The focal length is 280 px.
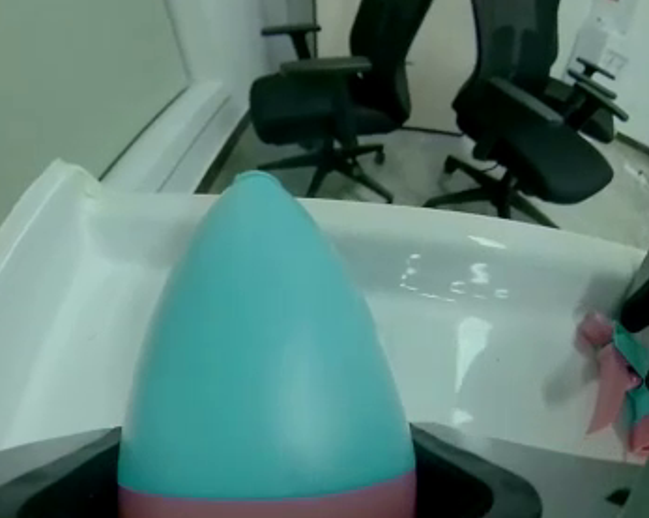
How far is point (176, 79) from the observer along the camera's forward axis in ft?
3.992

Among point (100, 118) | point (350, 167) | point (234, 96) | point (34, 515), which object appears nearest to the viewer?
point (34, 515)

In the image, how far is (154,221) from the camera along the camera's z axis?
0.464ft

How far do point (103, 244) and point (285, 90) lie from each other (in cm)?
103.8

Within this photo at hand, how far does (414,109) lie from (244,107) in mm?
1090

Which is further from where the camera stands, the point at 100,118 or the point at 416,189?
the point at 416,189

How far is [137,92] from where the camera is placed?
97.4 cm

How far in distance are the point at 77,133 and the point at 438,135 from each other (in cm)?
191.7

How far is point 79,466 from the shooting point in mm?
43

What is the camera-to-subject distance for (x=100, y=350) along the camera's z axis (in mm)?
124

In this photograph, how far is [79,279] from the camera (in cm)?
14.0

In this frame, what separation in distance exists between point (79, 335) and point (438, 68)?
6.800 feet

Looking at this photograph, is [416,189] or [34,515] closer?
[34,515]

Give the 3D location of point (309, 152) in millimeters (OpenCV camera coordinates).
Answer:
(-62, -529, 1383)

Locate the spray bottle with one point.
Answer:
[262,369]

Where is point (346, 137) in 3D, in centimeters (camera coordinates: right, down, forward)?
(8.5, -41.4, 95.5)

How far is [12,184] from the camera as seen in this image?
510 millimetres

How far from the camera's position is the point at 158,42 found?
40.16 inches
